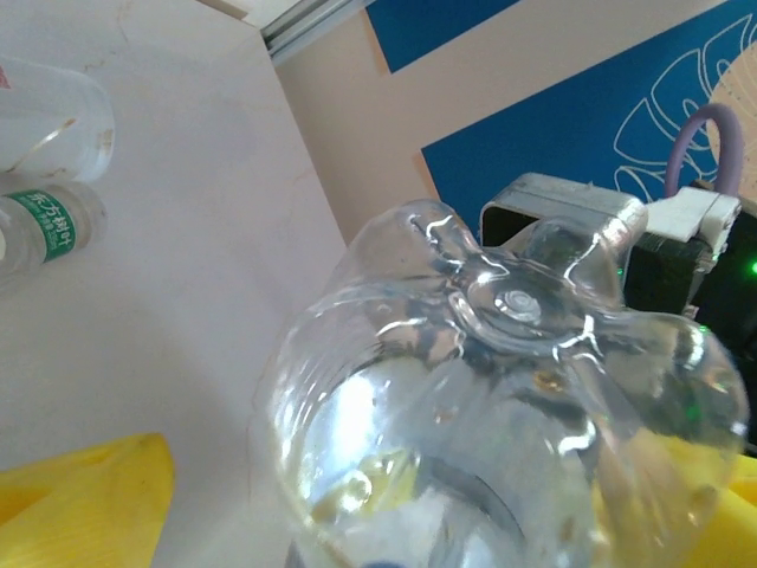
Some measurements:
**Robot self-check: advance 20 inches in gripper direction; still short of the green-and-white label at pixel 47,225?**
No

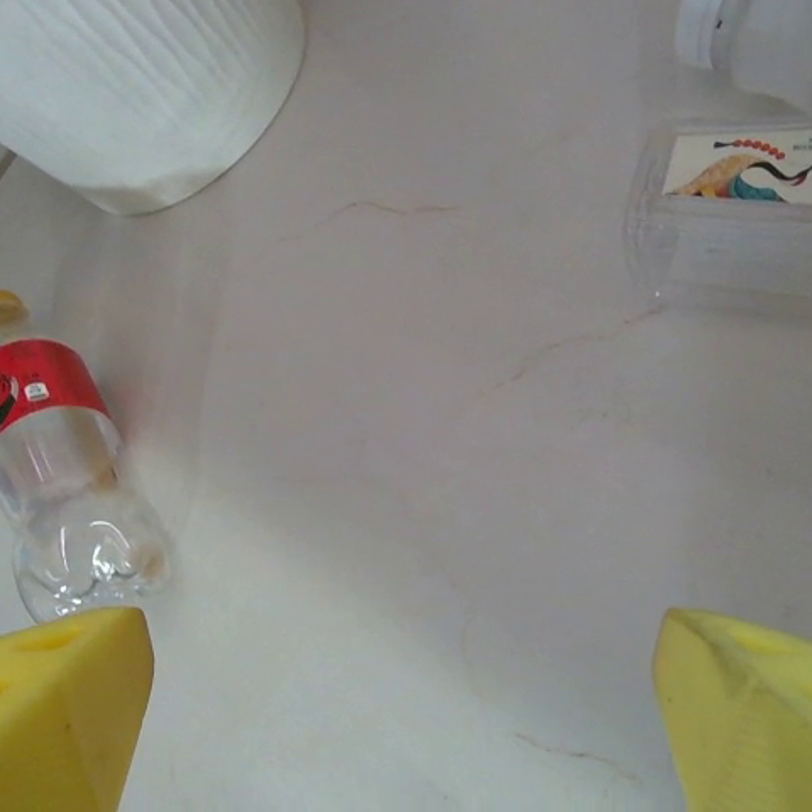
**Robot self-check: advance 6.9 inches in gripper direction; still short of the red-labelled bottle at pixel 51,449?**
Yes

